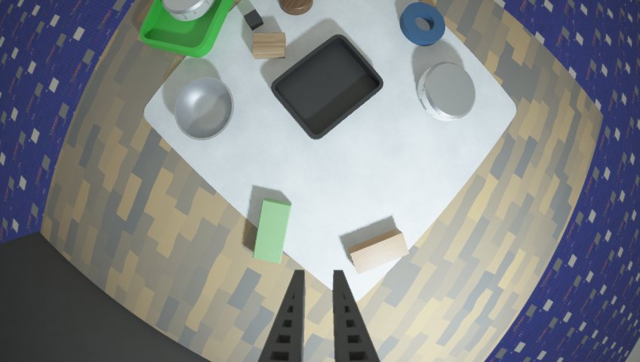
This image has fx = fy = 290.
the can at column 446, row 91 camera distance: 0.370 meters.
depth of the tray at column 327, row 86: 0.395 meters.
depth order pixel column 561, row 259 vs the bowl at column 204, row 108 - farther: Pixel column 561, row 259.
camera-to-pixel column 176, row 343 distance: 0.424 meters.
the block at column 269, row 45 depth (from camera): 0.365 meters.
